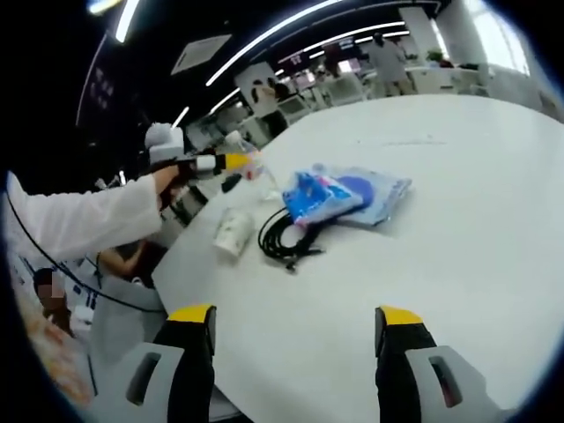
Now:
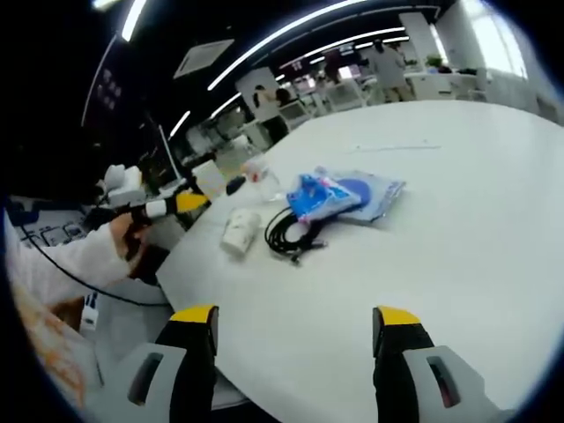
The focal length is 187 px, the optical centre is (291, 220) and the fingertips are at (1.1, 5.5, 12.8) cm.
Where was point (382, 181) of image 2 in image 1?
[385, 180]
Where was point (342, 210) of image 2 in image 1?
[342, 212]
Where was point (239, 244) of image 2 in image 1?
[231, 248]
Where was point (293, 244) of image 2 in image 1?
[289, 250]
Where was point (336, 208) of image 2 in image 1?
[335, 210]
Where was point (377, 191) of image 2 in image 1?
[380, 191]
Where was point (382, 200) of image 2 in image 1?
[386, 201]
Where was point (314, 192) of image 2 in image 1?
[311, 191]
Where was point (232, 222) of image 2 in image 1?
[224, 224]
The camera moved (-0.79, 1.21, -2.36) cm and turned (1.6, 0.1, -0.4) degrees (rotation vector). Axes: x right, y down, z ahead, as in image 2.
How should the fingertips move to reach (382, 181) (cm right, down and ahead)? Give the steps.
Match in image 1: (385, 180)
Lens distortion: too large to triangulate
Estimated depth ~ 30.9 cm
Right of the camera ~ 16.6 cm
Down from the camera ~ -7.1 cm
Offset = (right, down, depth) - fingertips = (16.6, -7.1, 30.9) - (1.1, 5.5, 12.8) = (15.5, -12.6, 18.1) cm
Is that point where the fingertips would close? no
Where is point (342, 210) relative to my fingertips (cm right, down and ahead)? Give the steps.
Match in image 1: (342, 212)
Lens distortion: small
Without the rotation = (342, 212) rotated by (-1.6, -0.1, 0.4) degrees = (342, 218)
Parallax in y = 218 - 210 = 8 px, too small to triangulate
Estimated depth ~ 29.0 cm
Right of the camera ~ 8.1 cm
Down from the camera ~ -1.6 cm
Offset = (right, down, depth) - fingertips = (8.1, -1.6, 29.0) - (1.1, 5.5, 12.8) = (7.0, -7.1, 16.2) cm
Is that point where the fingertips would close? no
